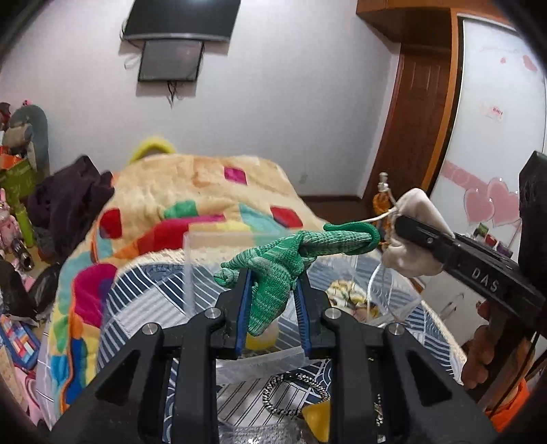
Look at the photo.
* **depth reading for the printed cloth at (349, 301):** 25.5 cm.
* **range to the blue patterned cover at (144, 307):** 19.7 cm.
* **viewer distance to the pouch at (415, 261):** 14.6 cm.
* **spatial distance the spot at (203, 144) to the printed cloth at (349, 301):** 141.5 cm.
